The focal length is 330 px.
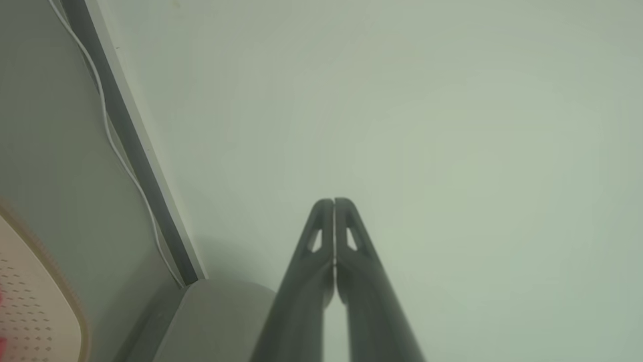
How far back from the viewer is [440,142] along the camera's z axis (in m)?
0.655

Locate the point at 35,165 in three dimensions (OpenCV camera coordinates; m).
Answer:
(-0.461, -0.025, 0.534)

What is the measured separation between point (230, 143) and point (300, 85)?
0.204 meters

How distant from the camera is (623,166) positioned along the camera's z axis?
2.046ft

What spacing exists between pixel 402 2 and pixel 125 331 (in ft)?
2.805

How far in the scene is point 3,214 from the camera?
337 mm

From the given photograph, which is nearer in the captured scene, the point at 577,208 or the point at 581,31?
the point at 581,31

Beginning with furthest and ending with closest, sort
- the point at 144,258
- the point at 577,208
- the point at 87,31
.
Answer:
1. the point at 144,258
2. the point at 577,208
3. the point at 87,31

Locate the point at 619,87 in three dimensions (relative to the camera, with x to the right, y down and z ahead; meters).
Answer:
(0.551, -0.174, 0.550)

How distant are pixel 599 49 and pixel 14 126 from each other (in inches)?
38.07

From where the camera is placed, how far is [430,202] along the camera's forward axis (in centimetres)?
73.1

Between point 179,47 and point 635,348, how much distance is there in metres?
1.473

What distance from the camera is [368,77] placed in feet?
1.992

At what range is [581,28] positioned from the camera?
20.23 inches

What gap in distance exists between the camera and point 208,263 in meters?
0.929

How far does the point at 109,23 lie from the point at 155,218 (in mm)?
444

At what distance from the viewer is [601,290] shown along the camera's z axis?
0.790 m

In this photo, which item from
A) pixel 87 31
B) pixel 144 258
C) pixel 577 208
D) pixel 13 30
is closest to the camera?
pixel 13 30

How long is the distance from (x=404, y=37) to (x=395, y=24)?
2.7 cm

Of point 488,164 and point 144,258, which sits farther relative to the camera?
point 144,258

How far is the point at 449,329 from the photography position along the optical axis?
3.121ft

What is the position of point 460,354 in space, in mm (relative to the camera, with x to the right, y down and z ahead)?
(450, 558, 1006)
